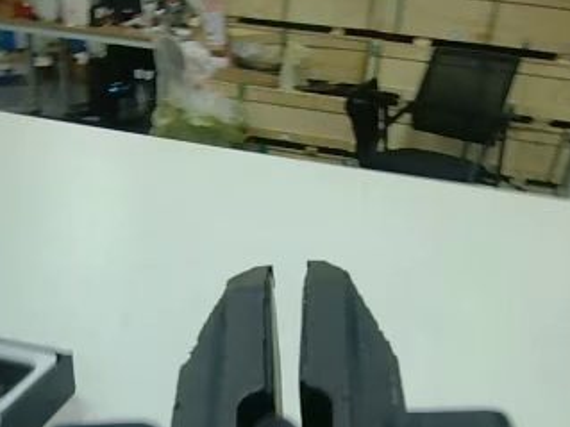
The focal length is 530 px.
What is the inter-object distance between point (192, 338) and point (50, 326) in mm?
78

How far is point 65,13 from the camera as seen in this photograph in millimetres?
3538

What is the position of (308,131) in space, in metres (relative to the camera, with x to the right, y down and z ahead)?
(0.117, -0.405, 2.762)

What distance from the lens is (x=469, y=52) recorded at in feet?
7.468

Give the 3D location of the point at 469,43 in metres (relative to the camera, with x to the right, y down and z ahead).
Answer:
(0.795, -0.721, 2.429)

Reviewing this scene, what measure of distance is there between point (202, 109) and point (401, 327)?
2574 mm

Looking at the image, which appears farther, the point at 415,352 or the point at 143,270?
the point at 143,270

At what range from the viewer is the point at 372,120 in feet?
7.794

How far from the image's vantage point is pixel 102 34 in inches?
125.99

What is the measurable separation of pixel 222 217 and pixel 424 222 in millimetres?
197

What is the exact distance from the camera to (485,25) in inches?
94.76

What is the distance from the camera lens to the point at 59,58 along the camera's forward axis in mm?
3942

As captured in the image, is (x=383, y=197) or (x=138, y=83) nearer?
(x=383, y=197)

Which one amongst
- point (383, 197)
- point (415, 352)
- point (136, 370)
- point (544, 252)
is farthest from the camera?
point (383, 197)

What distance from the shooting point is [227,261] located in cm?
39.1

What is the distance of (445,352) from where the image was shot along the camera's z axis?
0.300 metres

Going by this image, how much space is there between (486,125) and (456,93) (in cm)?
18.5

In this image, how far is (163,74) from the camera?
110.60 inches

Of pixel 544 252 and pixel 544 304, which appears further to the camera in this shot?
pixel 544 252

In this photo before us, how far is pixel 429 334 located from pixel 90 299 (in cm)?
20.9

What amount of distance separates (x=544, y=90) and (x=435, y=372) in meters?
2.413

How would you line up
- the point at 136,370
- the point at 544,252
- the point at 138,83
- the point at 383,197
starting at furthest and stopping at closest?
the point at 138,83
the point at 383,197
the point at 544,252
the point at 136,370

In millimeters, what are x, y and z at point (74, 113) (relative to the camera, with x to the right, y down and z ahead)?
(-1421, -662, 3748)
